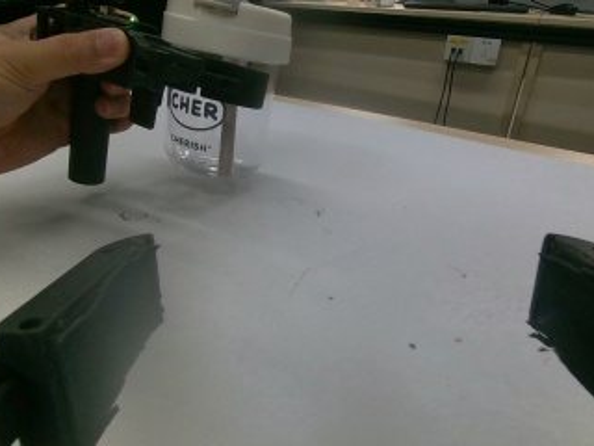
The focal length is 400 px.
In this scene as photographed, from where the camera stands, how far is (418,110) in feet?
4.919

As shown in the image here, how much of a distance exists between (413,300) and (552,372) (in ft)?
0.216

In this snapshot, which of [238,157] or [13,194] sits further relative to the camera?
[13,194]

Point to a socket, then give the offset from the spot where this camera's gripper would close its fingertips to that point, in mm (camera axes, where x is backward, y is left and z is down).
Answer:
(466, 47), offset (-1218, -559, -596)

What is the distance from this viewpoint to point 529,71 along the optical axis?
1286mm

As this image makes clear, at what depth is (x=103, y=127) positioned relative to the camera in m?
0.265

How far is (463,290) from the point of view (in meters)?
0.208

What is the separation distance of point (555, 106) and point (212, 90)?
4.679ft

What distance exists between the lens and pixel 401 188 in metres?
0.311

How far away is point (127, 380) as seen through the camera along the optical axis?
0.162m

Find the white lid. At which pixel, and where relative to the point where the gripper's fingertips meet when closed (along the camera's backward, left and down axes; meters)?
(229, 32), offset (-0.130, 0.053, -0.120)

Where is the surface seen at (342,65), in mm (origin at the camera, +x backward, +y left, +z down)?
(-1564, -179, -611)

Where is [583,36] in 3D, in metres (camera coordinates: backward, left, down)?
(-1.189, -0.872, -0.568)

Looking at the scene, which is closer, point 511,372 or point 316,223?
point 511,372

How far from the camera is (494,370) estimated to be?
0.165 metres

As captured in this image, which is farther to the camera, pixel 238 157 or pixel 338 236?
pixel 238 157

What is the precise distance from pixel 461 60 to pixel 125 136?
1.287 meters

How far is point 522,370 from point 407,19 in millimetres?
1473

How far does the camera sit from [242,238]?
0.251 meters
